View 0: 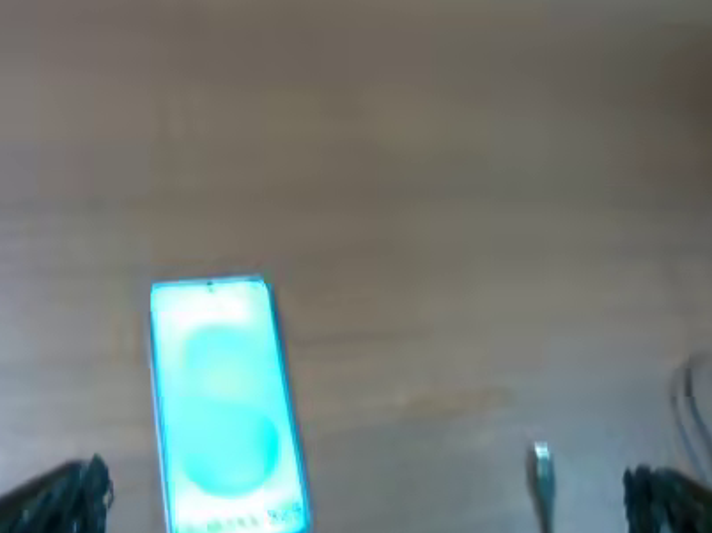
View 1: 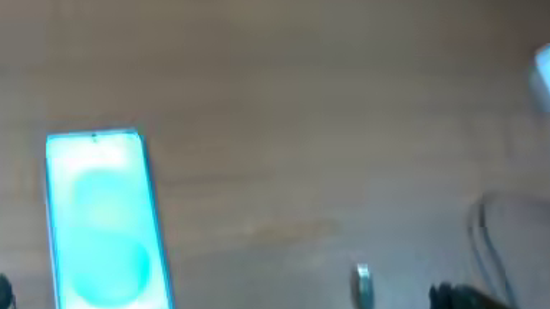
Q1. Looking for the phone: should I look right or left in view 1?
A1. left

